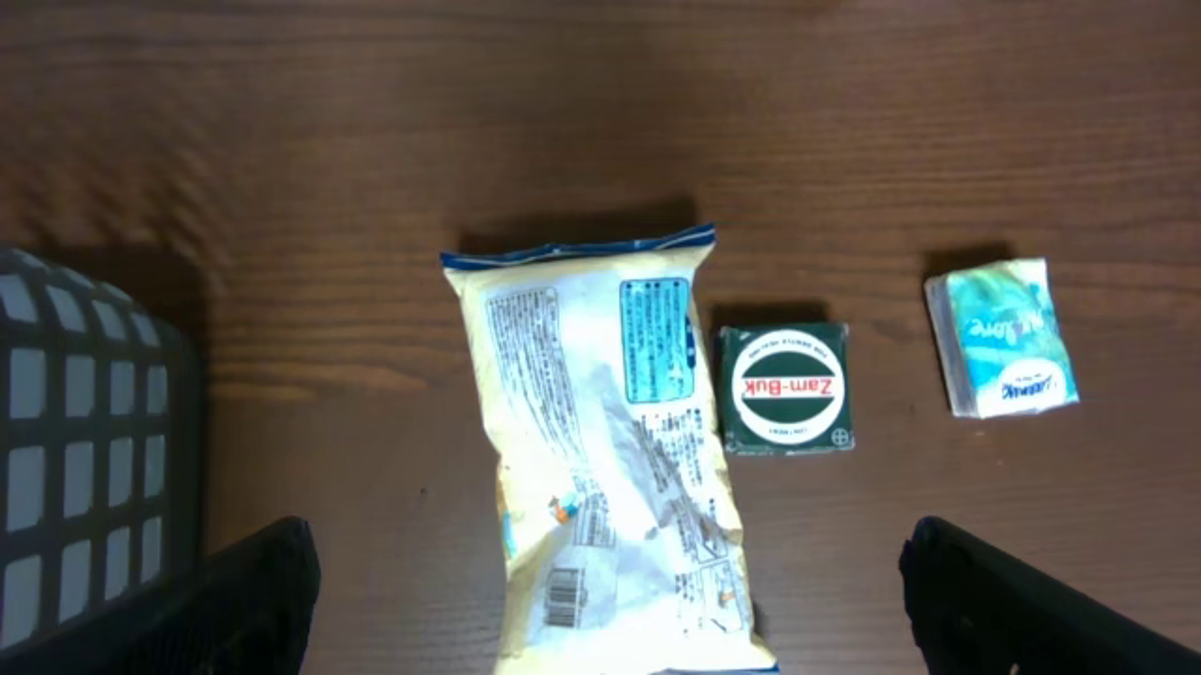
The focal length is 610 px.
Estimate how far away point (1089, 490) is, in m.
0.316
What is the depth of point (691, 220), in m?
0.332
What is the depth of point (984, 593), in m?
0.073
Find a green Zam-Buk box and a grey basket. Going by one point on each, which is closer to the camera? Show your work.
Green Zam-Buk box: pixel (785, 387), depth ≈ 29.7 cm
Grey basket: pixel (98, 364), depth ≈ 23.3 cm
Compare the depths: 23.3 < 29.7
Closer: grey basket
